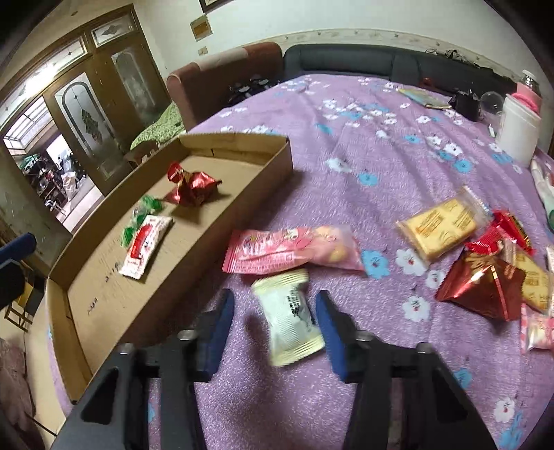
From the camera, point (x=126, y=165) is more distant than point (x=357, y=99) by 208.0 cm.
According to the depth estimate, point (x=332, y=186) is 18.9 cm from the camera.
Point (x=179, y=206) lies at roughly 22.1 cm from the camera.
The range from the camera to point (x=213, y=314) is 9.1 cm.
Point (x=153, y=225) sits 19.1 cm from the camera.
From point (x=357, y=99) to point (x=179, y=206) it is 37.5 cm.
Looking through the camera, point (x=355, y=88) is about 37.7 cm away.
